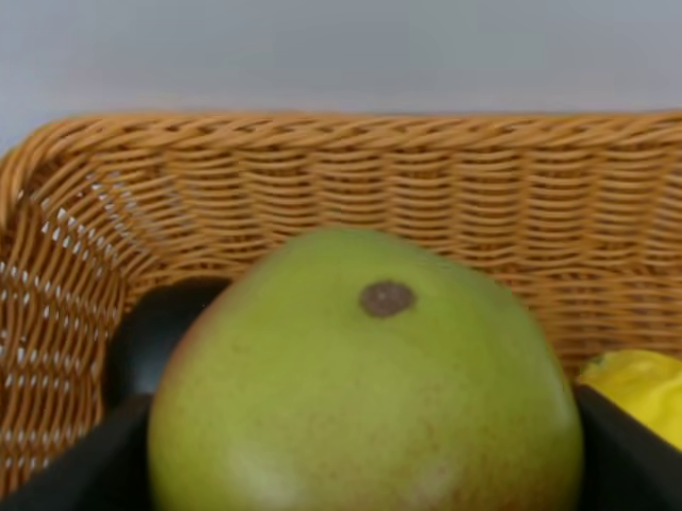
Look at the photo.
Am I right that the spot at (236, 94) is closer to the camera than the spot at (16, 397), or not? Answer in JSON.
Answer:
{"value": false}
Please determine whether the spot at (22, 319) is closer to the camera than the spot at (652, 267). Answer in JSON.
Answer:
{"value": true}
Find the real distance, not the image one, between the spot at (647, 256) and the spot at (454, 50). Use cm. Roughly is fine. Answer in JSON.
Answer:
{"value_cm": 11}
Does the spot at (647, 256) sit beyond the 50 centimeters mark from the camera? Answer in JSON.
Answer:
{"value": false}
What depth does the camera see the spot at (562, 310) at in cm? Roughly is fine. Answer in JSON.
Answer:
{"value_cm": 24}
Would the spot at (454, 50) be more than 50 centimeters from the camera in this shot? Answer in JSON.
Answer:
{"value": false}
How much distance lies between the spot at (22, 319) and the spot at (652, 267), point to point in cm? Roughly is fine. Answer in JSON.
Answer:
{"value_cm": 22}
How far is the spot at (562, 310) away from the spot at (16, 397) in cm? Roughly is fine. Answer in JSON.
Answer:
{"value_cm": 19}
